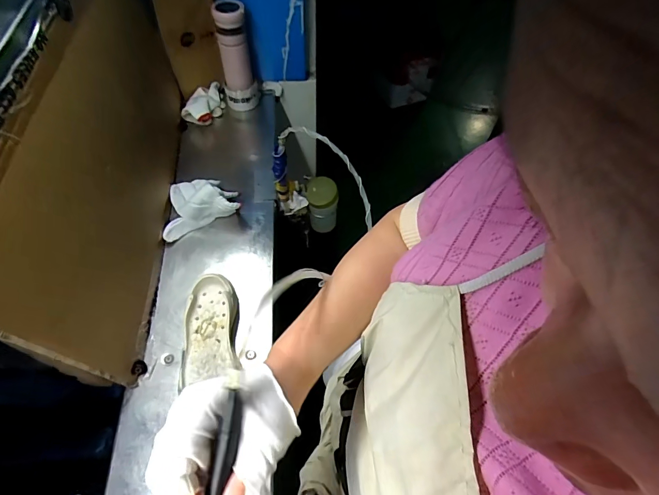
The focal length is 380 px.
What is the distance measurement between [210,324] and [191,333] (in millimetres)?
35

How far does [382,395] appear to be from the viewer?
0.933 ft

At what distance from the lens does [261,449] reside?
23.4 cm

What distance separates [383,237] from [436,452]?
0.690 ft

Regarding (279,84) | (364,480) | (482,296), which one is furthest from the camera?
(279,84)

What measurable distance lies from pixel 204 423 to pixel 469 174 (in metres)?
0.26

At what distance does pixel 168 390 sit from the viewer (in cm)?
61.3

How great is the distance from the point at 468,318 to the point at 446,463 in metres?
0.08

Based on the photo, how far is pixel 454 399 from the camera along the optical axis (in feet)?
0.72

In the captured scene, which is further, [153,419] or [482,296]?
[153,419]

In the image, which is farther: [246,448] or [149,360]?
[149,360]

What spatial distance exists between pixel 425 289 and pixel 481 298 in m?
0.04

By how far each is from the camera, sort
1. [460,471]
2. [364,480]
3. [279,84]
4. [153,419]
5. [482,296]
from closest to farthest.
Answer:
1. [460,471]
2. [482,296]
3. [364,480]
4. [153,419]
5. [279,84]

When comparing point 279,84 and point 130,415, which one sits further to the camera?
point 279,84

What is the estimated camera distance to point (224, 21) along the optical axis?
81.1cm

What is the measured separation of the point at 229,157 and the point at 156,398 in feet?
1.88

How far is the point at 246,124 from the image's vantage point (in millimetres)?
1012

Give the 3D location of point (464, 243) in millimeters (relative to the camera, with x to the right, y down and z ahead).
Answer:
(89, -3, 251)

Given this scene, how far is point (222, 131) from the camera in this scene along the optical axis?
980 mm

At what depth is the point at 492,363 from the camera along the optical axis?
0.23m

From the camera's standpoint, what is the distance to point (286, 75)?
1083 millimetres

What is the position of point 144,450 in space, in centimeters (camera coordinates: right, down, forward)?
(-27.8, 30.5, 57.4)

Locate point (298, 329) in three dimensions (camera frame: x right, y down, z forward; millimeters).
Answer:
(-25, 67, 313)
